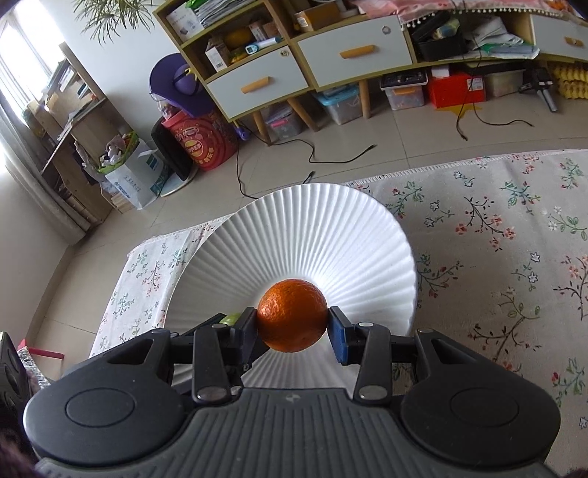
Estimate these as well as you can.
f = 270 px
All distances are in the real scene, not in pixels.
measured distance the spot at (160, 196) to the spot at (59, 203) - 42.0 in.
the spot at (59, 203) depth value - 59.8 in.
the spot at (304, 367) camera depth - 6.7 in.
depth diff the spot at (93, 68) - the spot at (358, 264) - 32.2 in.
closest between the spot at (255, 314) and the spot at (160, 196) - The spot at (255, 314).
